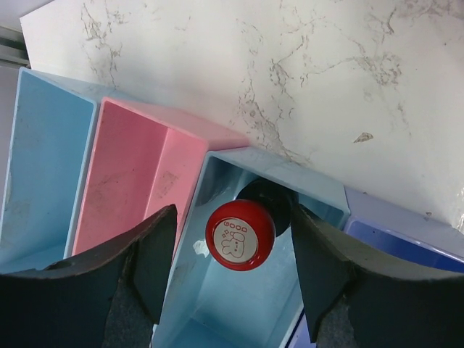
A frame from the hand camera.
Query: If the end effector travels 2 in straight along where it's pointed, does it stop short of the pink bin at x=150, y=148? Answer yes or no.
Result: Yes.
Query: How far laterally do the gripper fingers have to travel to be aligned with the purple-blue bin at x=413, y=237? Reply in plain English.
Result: 3.1 in to the right, roughly.
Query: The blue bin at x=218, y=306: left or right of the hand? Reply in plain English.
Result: Left, that's it.
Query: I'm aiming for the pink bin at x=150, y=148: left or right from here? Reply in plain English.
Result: That's left.
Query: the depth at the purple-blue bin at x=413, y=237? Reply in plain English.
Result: I'd say 4.8 in.
